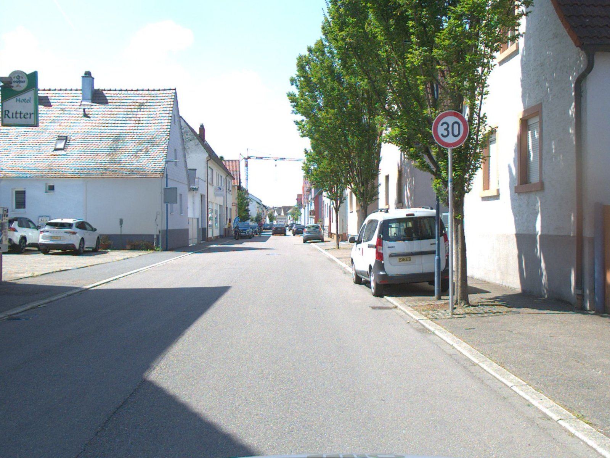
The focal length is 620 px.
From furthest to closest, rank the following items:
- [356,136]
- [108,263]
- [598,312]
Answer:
[108,263], [356,136], [598,312]

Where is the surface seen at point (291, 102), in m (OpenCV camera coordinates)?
(-0.52, -4.77, 24.44)

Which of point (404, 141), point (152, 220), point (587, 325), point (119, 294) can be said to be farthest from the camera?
point (152, 220)

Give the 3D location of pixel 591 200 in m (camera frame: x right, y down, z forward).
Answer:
(4.76, -0.46, 10.09)

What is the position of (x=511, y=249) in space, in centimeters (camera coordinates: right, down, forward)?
(453, 42, 1335)

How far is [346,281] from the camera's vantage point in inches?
656

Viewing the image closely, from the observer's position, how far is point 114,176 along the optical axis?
34.3 m

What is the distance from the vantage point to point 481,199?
50.9ft

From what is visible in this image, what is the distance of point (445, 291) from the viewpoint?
13.2 m

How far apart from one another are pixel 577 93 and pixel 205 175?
43.8 meters

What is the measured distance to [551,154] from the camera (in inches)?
452

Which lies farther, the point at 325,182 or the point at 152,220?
the point at 325,182

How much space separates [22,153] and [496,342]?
110ft

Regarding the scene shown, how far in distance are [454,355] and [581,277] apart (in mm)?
4397

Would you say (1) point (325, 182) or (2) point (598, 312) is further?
(1) point (325, 182)

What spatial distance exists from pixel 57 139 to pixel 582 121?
32.4m

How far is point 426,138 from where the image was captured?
10914 mm

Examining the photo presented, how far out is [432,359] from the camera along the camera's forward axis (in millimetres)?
6992

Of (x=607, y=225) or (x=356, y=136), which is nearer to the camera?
(x=607, y=225)

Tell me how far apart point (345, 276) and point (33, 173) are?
2348 centimetres

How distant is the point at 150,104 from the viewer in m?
37.8

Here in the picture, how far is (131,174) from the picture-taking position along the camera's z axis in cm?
3431

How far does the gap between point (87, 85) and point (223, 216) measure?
101 feet
